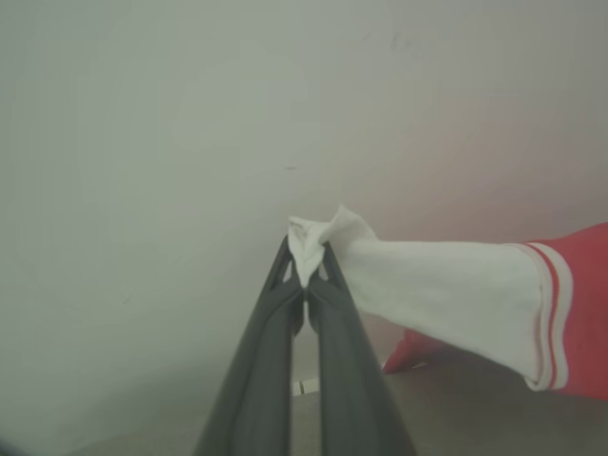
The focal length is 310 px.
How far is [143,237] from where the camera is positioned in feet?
1.06

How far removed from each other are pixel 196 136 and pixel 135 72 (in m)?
0.07

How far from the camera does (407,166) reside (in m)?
0.30

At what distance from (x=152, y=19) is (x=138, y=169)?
12.5cm

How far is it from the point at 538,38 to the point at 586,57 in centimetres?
5.6

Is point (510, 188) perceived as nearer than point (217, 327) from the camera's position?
Yes

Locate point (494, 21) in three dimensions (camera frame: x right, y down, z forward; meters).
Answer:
(0.159, -0.172, 0.238)

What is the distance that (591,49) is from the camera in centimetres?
25.0

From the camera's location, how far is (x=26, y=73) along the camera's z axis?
0.24 meters

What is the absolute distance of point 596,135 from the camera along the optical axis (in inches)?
11.35

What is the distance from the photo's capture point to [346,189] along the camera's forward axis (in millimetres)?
306

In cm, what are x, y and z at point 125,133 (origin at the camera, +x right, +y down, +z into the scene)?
(-15.6, -8.3, 27.1)

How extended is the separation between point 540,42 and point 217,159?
0.30 m

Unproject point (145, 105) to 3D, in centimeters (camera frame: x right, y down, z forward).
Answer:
(-13.3, -10.3, 26.1)

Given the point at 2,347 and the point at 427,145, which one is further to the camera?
the point at 2,347

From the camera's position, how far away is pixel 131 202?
0.30 meters

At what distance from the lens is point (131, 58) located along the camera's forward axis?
24.3 centimetres

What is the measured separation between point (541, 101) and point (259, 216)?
29.3 cm

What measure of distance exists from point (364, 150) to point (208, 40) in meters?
0.16

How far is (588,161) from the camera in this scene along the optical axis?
0.30 metres
